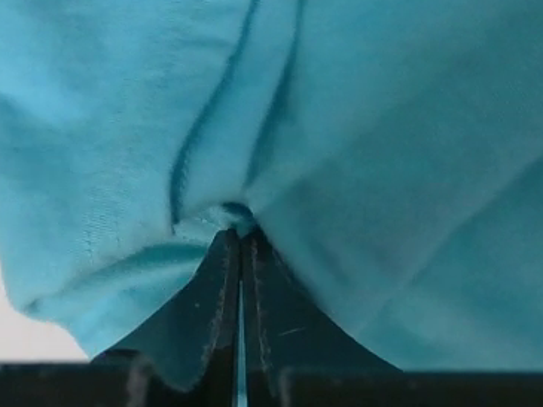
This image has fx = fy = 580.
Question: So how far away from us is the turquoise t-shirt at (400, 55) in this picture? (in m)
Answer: 0.153

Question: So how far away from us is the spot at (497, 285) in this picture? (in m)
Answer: 0.168

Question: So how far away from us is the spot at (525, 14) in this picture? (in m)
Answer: 0.143

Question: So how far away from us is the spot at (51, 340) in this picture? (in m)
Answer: 0.179

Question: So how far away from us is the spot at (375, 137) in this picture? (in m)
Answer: 0.161

